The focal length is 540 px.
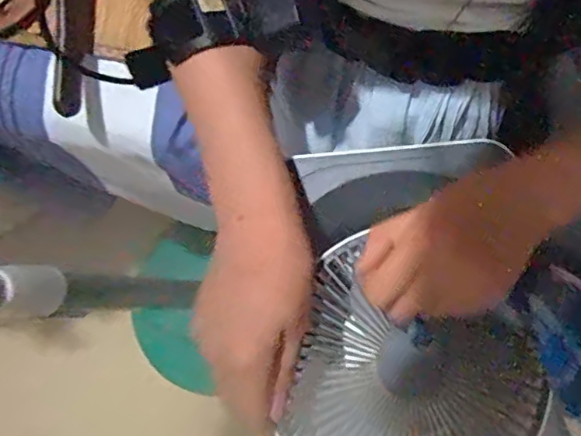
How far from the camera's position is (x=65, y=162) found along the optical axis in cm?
61.8

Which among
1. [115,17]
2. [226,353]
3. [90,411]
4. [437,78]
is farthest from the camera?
[90,411]

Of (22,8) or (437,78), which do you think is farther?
(22,8)

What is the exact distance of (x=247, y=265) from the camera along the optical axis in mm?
306

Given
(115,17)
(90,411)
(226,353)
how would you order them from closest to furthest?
1. (226,353)
2. (115,17)
3. (90,411)

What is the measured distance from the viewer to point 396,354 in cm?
33.4

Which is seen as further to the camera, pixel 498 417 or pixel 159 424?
pixel 159 424

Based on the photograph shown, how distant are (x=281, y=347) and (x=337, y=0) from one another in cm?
20.4

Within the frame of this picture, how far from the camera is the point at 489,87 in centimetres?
31.6

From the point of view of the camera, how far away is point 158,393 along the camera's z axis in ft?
3.077

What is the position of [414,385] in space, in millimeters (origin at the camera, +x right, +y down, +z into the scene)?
(78, 102, 329)

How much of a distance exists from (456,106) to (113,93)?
305 millimetres

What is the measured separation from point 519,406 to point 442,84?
0.674 ft

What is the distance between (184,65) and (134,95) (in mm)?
201

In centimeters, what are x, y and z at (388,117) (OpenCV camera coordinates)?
(6.7, -6.8, 35.7)

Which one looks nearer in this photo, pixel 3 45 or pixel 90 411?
pixel 3 45

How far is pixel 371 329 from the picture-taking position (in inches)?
13.32

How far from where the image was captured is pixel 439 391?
1.071 ft

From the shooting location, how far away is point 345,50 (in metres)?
0.340

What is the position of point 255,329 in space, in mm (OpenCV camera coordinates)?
(-14, 56, 296)

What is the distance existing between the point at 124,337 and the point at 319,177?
2.140ft

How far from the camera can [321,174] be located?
0.341m

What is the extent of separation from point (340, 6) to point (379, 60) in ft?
0.134
